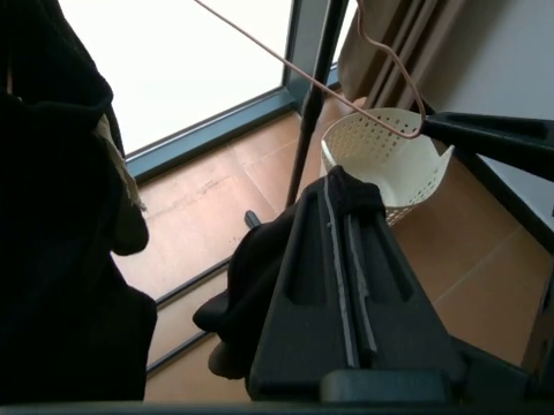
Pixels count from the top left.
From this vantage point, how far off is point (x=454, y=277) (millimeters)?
It's 1343 millimeters away.

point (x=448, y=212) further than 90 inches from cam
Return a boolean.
False

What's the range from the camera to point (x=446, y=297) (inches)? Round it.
51 inches or so.

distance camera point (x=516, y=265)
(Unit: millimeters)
Point (x=516, y=265) sits about 1392 millimeters away.

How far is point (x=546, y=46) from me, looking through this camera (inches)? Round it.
44 inches.

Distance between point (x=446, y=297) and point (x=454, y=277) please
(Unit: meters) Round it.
approx 0.09 meters

